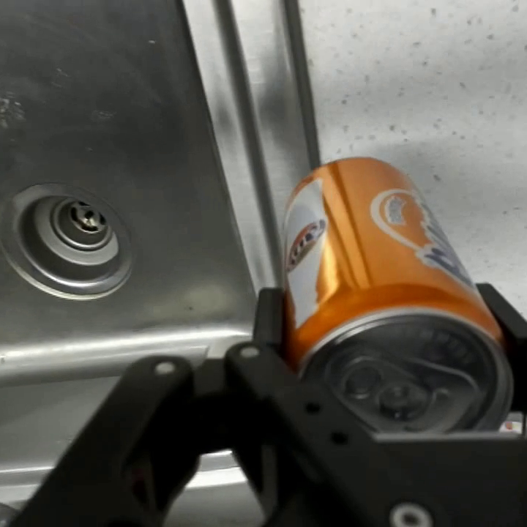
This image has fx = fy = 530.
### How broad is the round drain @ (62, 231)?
I'd put it at 115 mm.

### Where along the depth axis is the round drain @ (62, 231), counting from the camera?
483 mm from the camera.

